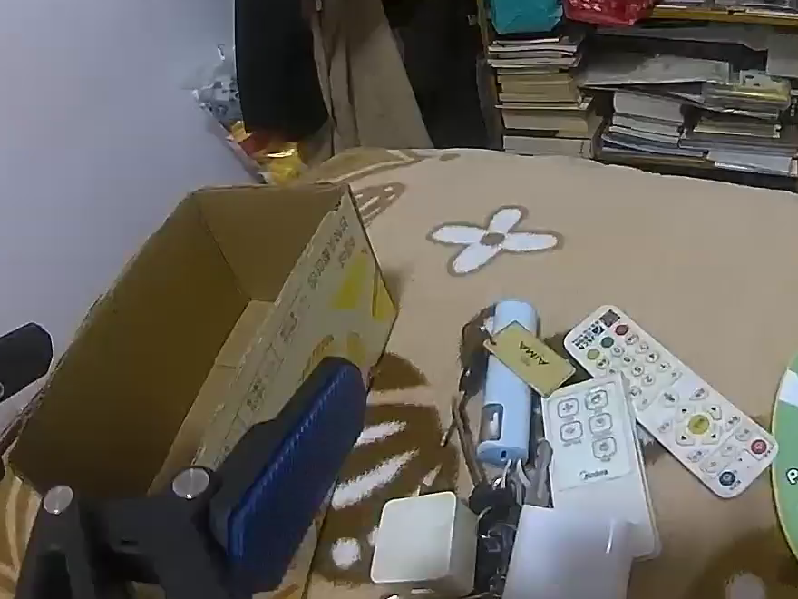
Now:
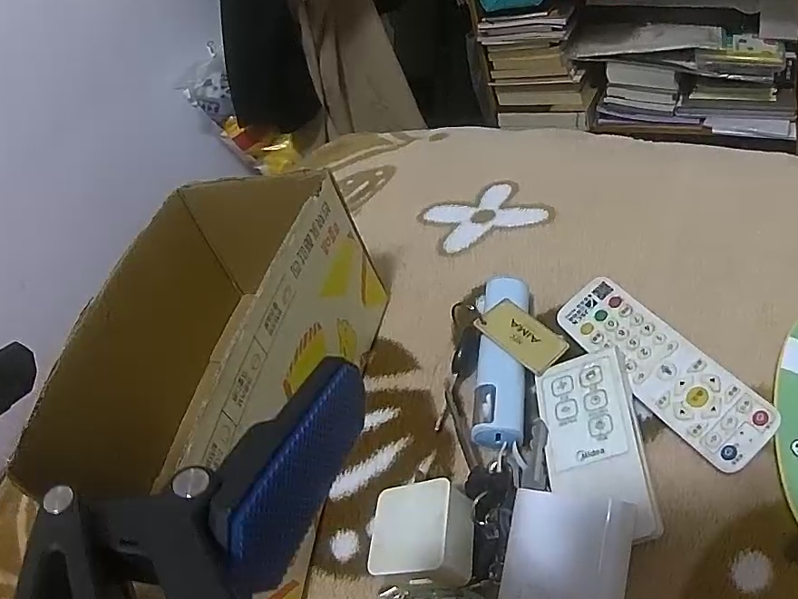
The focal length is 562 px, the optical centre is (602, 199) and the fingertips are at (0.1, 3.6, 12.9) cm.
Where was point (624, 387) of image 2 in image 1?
[628, 412]
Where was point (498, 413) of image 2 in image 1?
[504, 431]
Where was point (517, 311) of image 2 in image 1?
[526, 334]
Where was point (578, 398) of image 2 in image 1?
[583, 421]
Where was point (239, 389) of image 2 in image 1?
[254, 395]
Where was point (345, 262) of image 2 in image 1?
[357, 276]
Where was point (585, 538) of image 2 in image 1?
[586, 555]
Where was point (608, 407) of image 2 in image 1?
[612, 431]
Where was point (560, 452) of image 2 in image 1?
[564, 471]
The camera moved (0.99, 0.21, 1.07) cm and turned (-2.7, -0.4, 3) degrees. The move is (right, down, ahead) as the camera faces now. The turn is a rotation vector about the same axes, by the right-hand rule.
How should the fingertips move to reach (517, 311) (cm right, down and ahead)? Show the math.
Same point in image 1: (526, 334)
Lens distortion: small
Corrected for the turn = (526, 334) rotated by (2.7, 0.4, -3) degrees = (537, 310)
Disparity in x = 537 - 517 = 20 px
Pixels from centre = 537 - 602 = -65 px
Depth = (focal length · move right - pixels from centre · move ahead) / disparity = (562 · 0.99 - (-65) · 1.07) / 20 = (556.38 - (-69.55)) / 20 = 625.93 / 20 = 31.3 cm
Right of the camera ≈ -4.9 cm
Down from the camera ≈ 6.4 cm
Offset = (right, down, depth) - fingertips = (-4.9, 6.4, 31.3) - (0.1, 3.6, 12.9) = (-5.0, 2.8, 18.4) cm
Would the fingertips close on that exact spot? no
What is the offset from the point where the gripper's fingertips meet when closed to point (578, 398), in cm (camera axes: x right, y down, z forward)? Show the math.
Same point in image 1: (583, 421)
Lens distortion: small
Corrected for the turn = (583, 421) rotated by (2.7, 0.4, -3) degrees = (598, 391)
Disparity in x = 598 - 578 = 20 px
Pixels from centre = 598 - 602 = -4 px
Depth = (focal length · move right - pixels from centre · move ahead) / disparity = (562 · 0.99 - (-4) · 1.07) / 20 = (556.38 - (-4.28)) / 20 = 560.66 / 20 = 28.0 cm
Right of the camera ≈ -1.3 cm
Down from the camera ≈ 10.4 cm
Offset = (right, down, depth) - fingertips = (-1.3, 10.4, 28.0) - (0.1, 3.6, 12.9) = (-1.4, 6.8, 15.1) cm
Would the fingertips close on that exact spot? no
